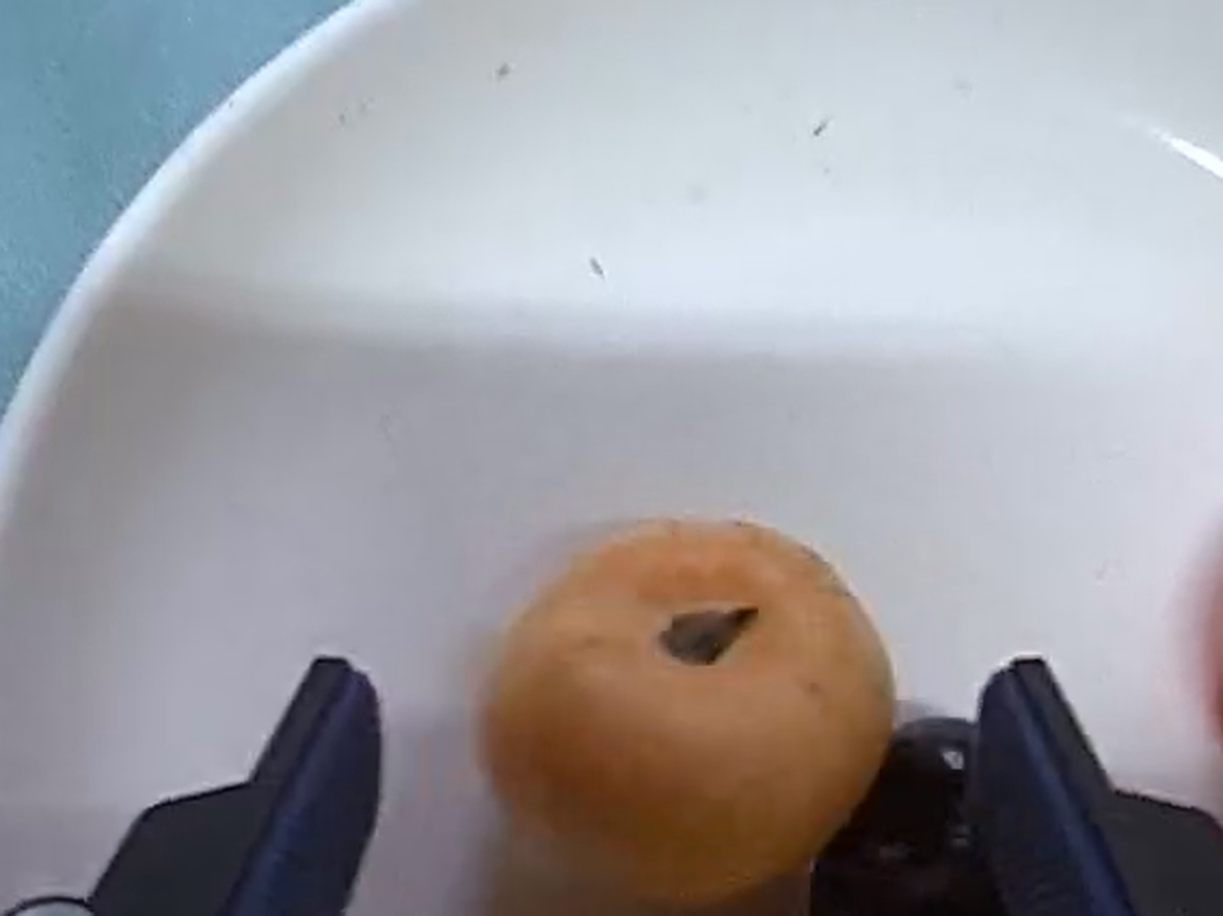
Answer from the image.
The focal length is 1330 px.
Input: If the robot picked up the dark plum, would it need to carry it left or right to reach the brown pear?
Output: left
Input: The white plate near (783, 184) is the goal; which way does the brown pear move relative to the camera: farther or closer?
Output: farther
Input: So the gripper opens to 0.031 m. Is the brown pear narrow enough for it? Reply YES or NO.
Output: NO
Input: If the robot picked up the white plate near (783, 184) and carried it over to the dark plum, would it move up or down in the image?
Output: down
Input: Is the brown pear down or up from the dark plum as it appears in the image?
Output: up
